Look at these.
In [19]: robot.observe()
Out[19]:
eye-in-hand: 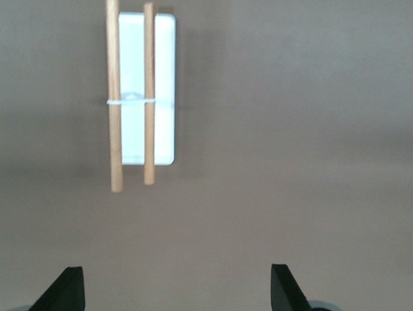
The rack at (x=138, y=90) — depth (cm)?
49.9 centimeters
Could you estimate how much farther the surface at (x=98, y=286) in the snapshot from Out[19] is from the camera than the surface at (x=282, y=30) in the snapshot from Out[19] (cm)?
9.4 centimeters
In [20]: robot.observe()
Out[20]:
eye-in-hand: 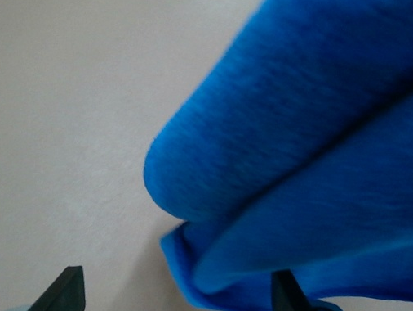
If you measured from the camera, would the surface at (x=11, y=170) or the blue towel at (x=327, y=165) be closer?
The blue towel at (x=327, y=165)
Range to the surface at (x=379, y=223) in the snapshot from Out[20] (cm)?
10.8 centimeters
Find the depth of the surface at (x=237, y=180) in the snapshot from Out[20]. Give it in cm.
11.8 centimeters
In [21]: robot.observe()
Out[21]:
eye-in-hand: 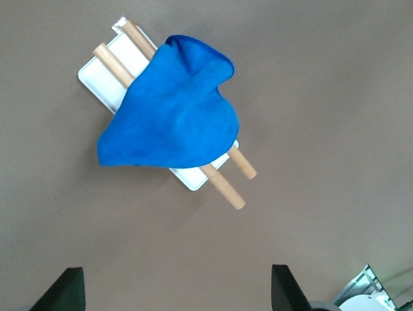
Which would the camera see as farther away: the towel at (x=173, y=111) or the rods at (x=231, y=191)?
The rods
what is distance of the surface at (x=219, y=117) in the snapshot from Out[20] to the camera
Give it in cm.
10.4 centimeters
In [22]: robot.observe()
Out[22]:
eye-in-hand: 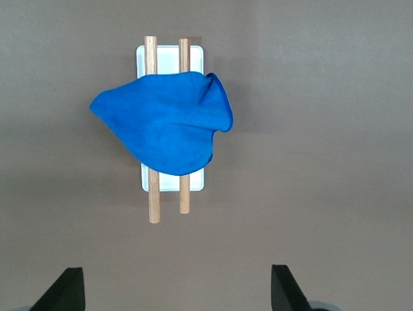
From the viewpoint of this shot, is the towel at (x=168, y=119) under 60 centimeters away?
Yes
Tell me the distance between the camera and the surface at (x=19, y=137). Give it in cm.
51.2 centimeters
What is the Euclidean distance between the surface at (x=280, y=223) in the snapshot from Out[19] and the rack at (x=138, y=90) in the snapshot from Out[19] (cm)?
35.0 centimeters
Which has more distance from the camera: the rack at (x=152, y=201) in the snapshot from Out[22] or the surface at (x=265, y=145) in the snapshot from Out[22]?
The surface at (x=265, y=145) in the snapshot from Out[22]
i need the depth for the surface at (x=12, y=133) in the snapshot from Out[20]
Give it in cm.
32.4 centimeters
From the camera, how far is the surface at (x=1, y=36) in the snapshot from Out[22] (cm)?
47.6 centimeters
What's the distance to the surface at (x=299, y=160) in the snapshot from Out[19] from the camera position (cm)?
56.7 centimeters
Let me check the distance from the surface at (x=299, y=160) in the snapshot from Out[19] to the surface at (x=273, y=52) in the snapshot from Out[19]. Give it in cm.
19.4 centimeters
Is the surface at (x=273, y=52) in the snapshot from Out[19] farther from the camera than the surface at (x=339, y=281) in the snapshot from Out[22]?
No
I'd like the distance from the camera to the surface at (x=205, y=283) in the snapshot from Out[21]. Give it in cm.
54.0 centimeters
